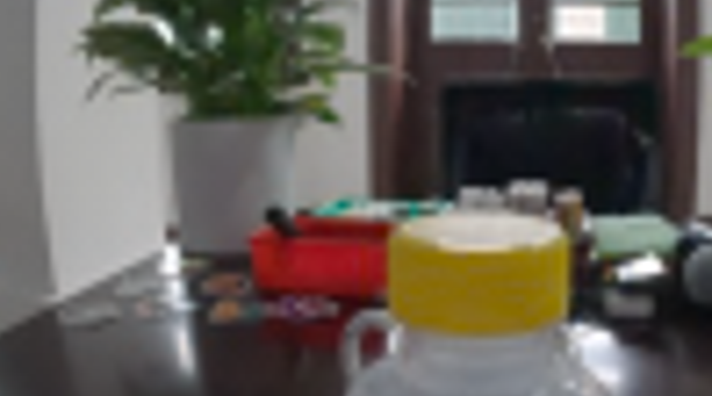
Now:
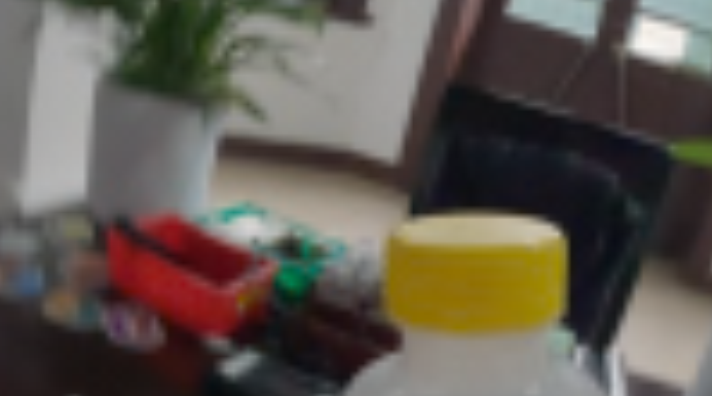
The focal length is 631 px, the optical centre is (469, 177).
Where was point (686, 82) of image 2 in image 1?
[616, 51]
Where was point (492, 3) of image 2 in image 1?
[416, 30]
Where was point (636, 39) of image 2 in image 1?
[558, 27]
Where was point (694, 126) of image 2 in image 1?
[635, 90]
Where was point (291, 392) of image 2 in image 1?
hidden
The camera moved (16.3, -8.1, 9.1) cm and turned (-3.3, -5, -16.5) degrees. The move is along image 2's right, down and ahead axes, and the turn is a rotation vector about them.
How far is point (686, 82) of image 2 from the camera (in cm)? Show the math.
Same point in image 1: (616, 51)
Lens distortion: too large to triangulate
Estimated depth ≈ 345.0 cm
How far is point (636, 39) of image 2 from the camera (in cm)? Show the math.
Same point in image 1: (558, 27)
Lens distortion: too large to triangulate
Estimated depth ≈ 349.0 cm
